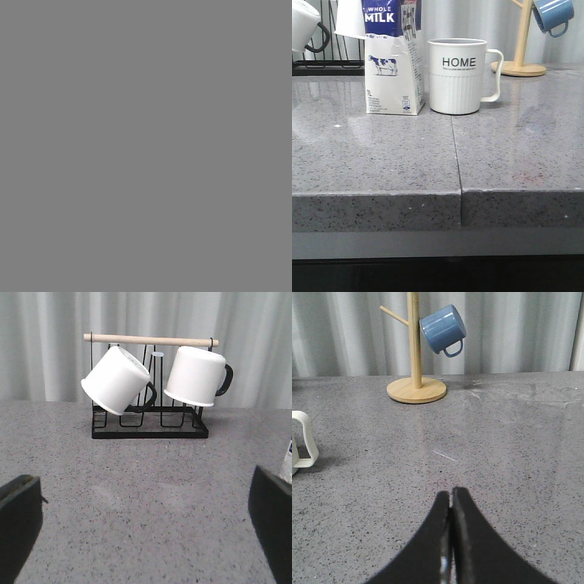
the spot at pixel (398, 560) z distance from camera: 0.07 metres.
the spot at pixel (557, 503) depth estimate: 0.34 metres.
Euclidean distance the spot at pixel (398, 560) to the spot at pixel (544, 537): 0.26 metres.
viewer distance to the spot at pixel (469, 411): 0.56 metres.
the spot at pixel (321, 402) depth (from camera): 0.62 metres.
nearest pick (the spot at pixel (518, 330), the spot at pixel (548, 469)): The spot at pixel (548, 469).
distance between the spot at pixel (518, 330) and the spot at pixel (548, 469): 0.45 metres.
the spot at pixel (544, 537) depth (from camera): 0.30 metres.
